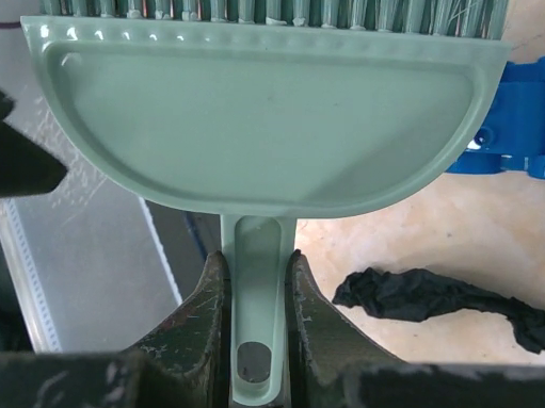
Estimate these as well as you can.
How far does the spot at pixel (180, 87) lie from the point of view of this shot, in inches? Its depth is about 4.7 in.
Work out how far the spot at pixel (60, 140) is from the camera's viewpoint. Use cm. Somewhere near 58.6 cm.
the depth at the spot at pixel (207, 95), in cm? I'd say 12.0 cm.
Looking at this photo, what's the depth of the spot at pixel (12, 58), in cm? The camera is 66.4 cm from the spot at pixel (12, 58).
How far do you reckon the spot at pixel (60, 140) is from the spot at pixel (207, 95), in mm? They're about 533 mm apart.
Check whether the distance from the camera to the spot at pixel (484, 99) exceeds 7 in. nope
